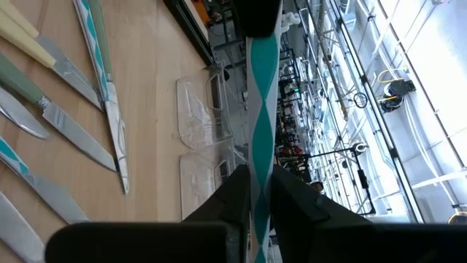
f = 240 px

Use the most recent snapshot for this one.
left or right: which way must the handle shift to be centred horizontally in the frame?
Right.
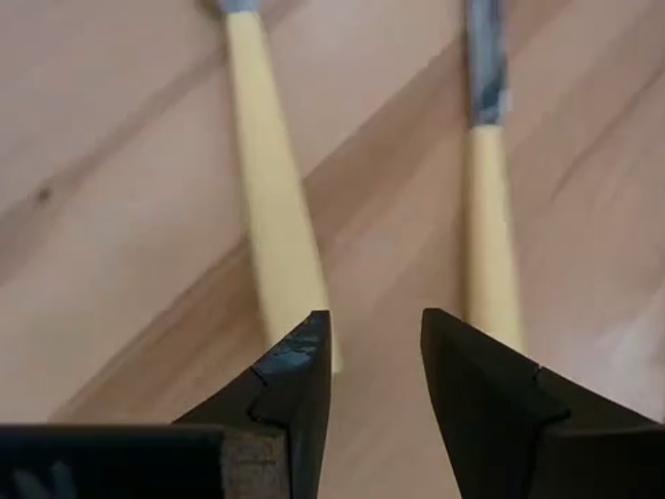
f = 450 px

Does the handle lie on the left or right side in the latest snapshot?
Right.
